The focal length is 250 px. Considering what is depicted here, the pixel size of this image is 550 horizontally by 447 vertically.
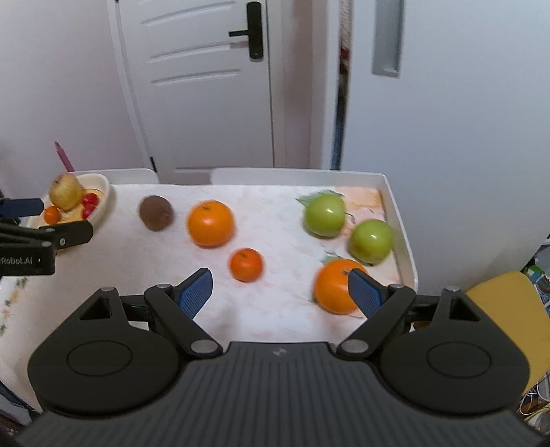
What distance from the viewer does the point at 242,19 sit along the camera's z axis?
0.883 meters

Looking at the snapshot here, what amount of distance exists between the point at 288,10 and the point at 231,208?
976 mm

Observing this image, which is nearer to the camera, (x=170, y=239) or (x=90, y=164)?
(x=170, y=239)

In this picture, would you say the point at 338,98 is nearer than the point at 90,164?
Yes

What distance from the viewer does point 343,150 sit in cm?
43.2

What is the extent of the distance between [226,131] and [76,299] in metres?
1.157

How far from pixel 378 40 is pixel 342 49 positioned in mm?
59

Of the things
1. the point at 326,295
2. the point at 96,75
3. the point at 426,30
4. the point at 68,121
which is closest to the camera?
the point at 326,295

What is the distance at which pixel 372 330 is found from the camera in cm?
6.3

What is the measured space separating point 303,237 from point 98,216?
32.9 centimetres

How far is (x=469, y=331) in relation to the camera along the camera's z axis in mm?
52

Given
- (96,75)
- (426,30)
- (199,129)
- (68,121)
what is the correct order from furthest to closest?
(199,129) → (96,75) → (68,121) → (426,30)

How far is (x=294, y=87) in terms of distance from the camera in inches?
42.98

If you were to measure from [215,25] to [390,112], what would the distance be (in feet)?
3.205

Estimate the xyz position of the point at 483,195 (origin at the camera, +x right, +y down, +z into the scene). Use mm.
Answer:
(470, -36, 449)

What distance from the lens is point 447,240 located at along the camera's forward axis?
0.552 meters

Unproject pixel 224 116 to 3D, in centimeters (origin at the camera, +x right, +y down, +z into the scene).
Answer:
(-27.6, -48.2, 121.7)

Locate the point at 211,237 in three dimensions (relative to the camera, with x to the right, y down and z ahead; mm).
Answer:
(-81, 31, 302)

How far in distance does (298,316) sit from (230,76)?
1.137 metres

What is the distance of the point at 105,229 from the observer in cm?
34.7

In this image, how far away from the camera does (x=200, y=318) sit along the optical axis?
0.247 m

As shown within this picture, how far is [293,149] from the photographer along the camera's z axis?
4.334ft

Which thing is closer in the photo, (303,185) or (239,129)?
(303,185)
